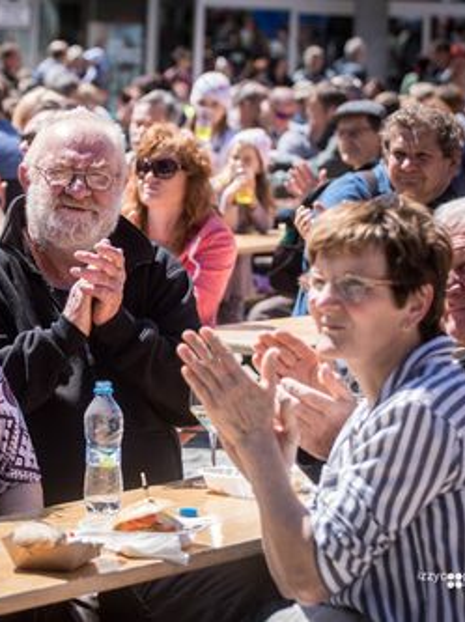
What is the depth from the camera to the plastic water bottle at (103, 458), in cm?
466.0
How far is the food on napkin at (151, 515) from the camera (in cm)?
384.0
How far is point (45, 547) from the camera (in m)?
3.488
